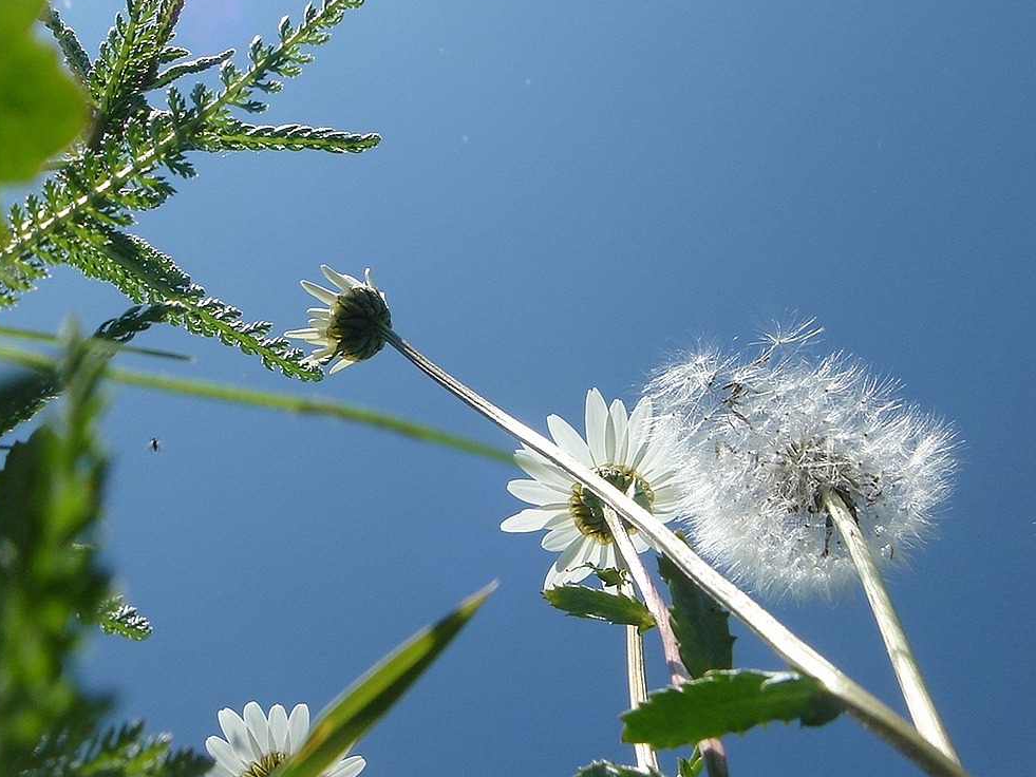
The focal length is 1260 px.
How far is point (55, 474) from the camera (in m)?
0.10
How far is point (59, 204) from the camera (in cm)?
24.4
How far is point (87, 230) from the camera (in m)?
0.24
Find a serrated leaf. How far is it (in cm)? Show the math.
Location: (726, 705)
Edges: (623, 722), (826, 693)
Span in pixels = √((826 − 623)² + (722 − 693)²) = 205 px
True span ≈ 3.2 cm
Distance = focal length × true span ÷ span in pixels = 1260 × 3.2 ÷ 205 = 19.7 cm
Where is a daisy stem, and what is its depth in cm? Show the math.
Location: (639, 694)
Edges: (632, 626), (647, 772)
Span in pixels = √((647 − 632)² + (772 − 626)²) = 147 px
True span ≈ 3.1 cm
Distance = focal length × true span ÷ span in pixels = 1260 × 3.1 ÷ 147 = 26.6 cm
